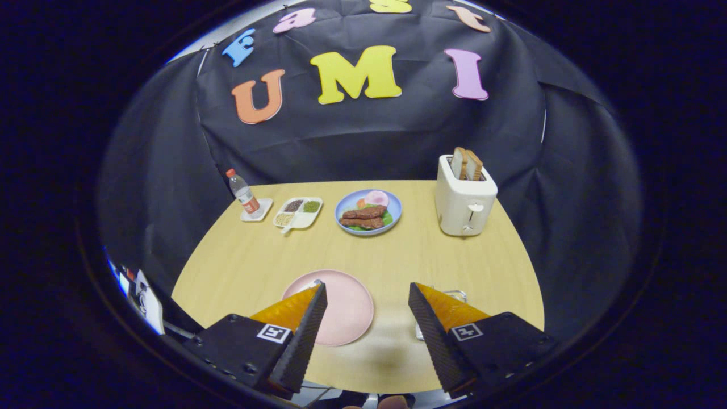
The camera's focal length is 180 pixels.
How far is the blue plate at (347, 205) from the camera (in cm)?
54.0
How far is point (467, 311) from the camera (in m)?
0.084
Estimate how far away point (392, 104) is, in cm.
60.3
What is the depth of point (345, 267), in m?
0.418
